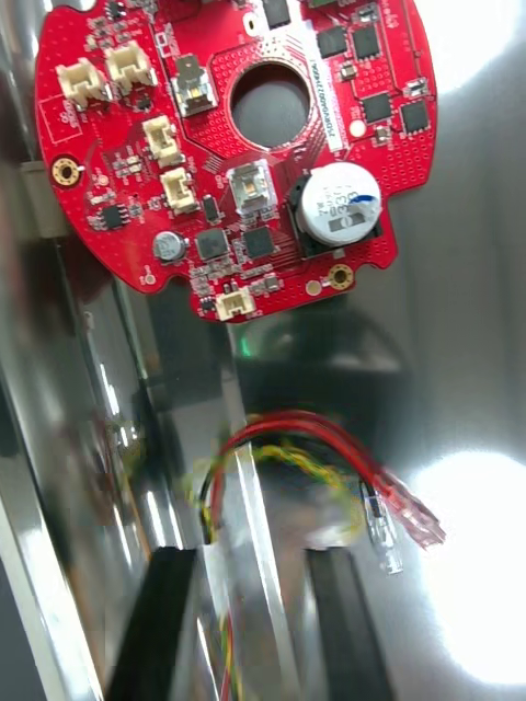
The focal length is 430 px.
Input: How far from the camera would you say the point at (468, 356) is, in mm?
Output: 110 mm
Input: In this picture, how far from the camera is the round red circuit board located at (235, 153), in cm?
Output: 9.8 cm
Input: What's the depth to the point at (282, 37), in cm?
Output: 9.3 cm
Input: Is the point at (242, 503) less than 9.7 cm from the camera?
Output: no
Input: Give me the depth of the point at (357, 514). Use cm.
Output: 12.3 cm
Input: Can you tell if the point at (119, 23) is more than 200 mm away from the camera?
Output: no
